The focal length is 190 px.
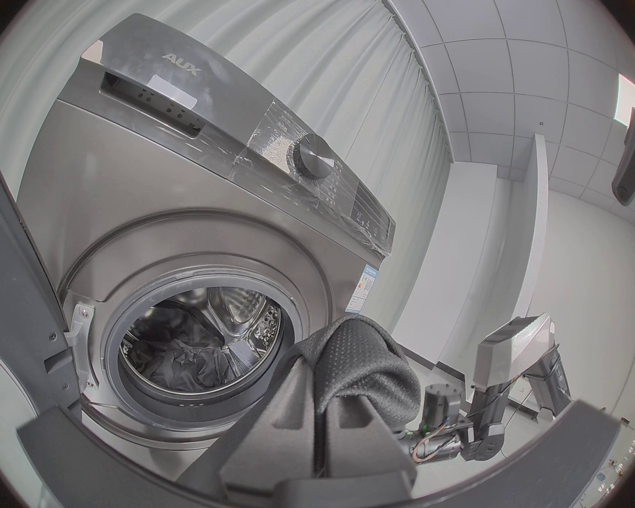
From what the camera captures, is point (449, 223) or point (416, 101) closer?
point (416, 101)

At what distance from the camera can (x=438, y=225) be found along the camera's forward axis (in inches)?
93.10

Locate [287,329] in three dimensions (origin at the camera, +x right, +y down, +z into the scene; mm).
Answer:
(-56, 141, 335)

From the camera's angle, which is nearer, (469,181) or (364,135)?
(364,135)

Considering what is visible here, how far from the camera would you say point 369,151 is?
3.576 feet

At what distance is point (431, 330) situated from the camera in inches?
81.49

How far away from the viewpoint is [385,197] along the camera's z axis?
1347 millimetres

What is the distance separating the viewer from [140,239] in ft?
0.48

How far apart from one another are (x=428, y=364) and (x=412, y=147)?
2456 mm

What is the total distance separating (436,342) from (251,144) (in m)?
2.69

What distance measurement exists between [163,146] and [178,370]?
0.48m

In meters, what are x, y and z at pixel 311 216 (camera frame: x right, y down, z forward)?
(-0.008, -0.052, 0.261)

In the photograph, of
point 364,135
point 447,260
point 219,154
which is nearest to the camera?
point 219,154

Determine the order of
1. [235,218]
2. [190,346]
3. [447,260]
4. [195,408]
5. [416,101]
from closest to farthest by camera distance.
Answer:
[235,218], [195,408], [190,346], [416,101], [447,260]

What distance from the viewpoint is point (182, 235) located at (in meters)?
0.17

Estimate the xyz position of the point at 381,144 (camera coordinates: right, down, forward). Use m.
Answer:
(0.439, -0.750, 1.153)

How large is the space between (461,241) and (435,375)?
172.7cm

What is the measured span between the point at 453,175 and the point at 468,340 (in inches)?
92.68

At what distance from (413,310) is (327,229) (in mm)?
2463

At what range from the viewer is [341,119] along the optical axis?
885mm

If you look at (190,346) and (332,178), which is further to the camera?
(190,346)

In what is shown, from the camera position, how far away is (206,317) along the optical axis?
484 mm

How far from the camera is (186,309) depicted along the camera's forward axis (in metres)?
0.43
